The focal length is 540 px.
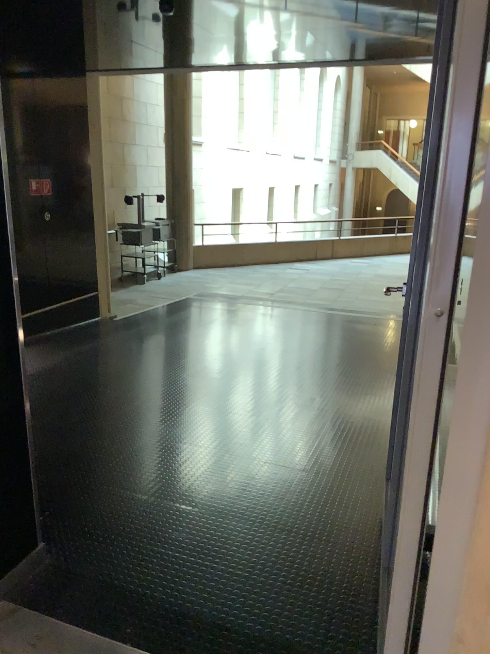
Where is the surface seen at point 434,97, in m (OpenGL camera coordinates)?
(0.58, 0.70, -1.67)

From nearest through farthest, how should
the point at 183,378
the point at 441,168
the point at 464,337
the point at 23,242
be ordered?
the point at 464,337 → the point at 441,168 → the point at 23,242 → the point at 183,378

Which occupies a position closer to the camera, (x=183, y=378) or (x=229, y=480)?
(x=229, y=480)

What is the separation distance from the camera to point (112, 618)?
194 cm

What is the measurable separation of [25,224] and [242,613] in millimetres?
1613

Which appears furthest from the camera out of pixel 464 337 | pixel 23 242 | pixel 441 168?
pixel 23 242

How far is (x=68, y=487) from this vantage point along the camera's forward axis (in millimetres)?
2725

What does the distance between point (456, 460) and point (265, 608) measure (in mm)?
1236

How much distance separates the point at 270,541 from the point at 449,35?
204 centimetres

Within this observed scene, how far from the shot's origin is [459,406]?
1.09 metres

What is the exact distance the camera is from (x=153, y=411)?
384 centimetres

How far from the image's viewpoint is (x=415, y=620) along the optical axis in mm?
1357

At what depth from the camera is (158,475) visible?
2947 mm

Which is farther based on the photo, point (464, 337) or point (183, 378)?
point (183, 378)

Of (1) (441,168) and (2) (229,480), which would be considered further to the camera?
(2) (229,480)

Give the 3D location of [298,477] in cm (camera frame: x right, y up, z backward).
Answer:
(29, -85, -301)

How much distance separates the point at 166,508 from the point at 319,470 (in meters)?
0.93

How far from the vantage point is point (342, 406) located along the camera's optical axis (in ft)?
13.2

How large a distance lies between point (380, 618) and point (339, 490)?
4.61 feet

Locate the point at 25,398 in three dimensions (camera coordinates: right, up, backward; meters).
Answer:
(-0.82, -0.27, -2.02)

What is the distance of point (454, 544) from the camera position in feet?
3.78

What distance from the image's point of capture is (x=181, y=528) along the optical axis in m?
2.47

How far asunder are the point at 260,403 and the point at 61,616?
2287 mm
